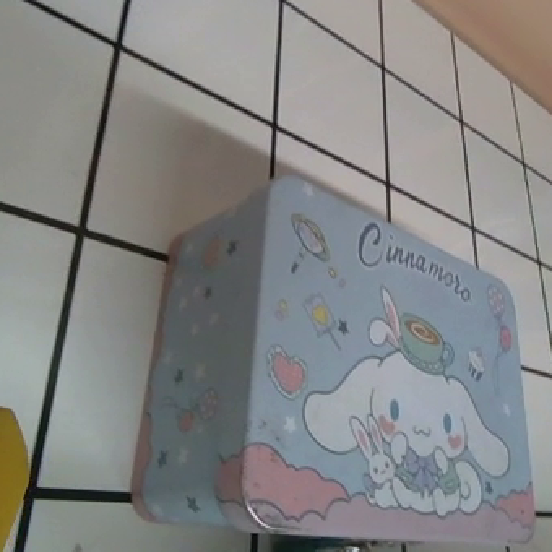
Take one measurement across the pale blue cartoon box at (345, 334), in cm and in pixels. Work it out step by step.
Actual size ≈ 12.7 cm
Opposite edges: (330, 534), (356, 208)
Size in pixels = sqrt((356 - 330)^2 + (534 - 208)^2) = 327 px
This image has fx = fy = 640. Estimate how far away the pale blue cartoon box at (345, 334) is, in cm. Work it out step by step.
Distance = focal length * actual size / size in pixels = 640 * 12.7 / 327 = 24.9 cm
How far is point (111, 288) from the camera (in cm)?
26.9
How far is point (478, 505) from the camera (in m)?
0.273
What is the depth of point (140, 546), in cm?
24.1
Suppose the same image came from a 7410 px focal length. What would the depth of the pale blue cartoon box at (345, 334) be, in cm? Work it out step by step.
Distance = focal length * actual size / size in pixels = 7410 * 12.7 / 327 = 287.8 cm
